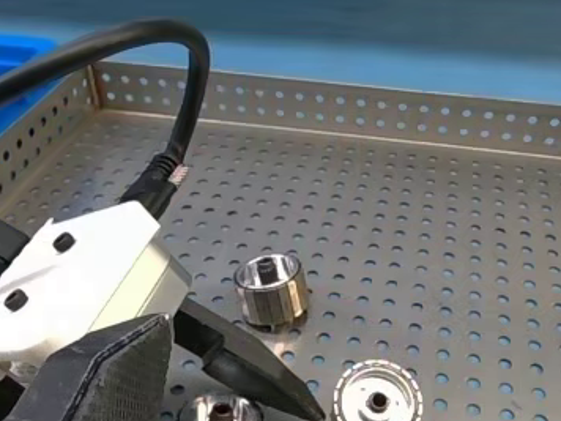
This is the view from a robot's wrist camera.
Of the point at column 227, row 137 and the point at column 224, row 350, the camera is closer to the point at column 224, row 350.
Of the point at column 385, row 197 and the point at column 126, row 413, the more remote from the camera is the point at column 385, row 197.
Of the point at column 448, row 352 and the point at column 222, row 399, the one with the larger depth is the point at column 448, row 352.
